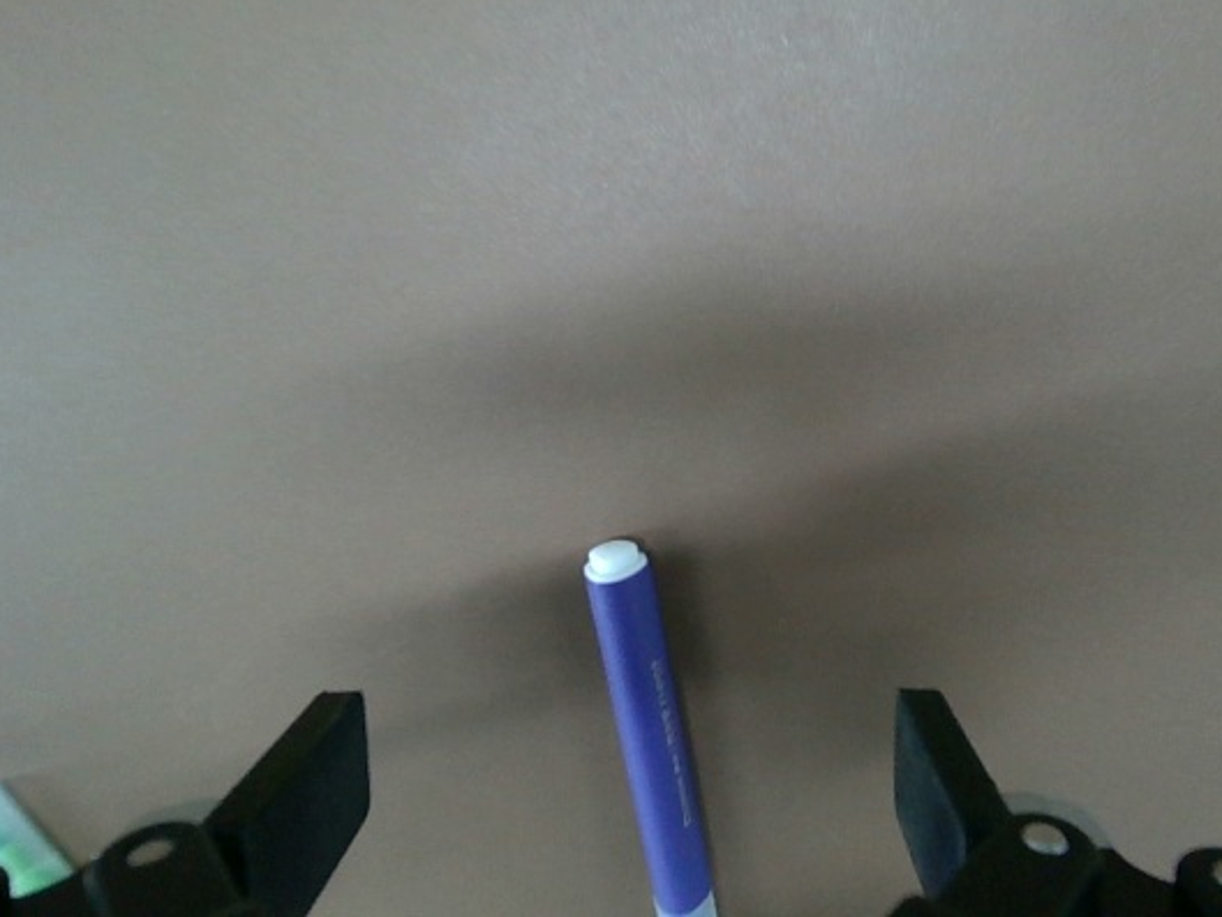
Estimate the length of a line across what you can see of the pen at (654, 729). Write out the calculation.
True size: about 1.6 cm
Endpoints: (619, 737), (685, 723)
Size in pixels = sqrt((685 - 619)^2 + (737 - 723)^2) = 67 px
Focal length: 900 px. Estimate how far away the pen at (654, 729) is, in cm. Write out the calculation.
Depth = focal length * true size / size in pixels = 900 * 1.6 / 67 = 21.5 cm
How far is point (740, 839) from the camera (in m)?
0.229
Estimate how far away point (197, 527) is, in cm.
21.6
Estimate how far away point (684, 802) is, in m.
0.219
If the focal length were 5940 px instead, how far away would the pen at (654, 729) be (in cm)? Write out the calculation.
Depth = focal length * true size / size in pixels = 5940 * 1.6 / 67 = 141.9 cm
